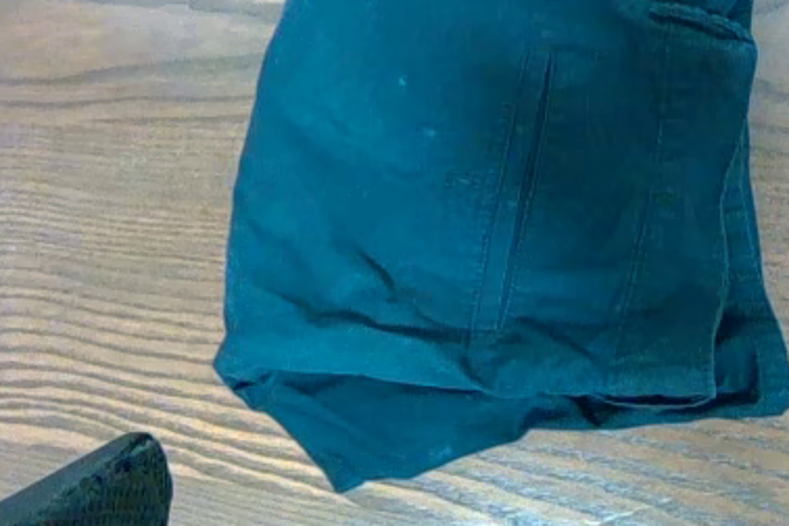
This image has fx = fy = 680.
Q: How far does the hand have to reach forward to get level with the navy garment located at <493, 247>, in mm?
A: About 211 mm
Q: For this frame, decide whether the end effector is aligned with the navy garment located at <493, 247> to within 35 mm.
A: No
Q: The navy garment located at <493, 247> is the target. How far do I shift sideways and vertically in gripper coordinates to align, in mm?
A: Right by 3 mm, then down by 75 mm
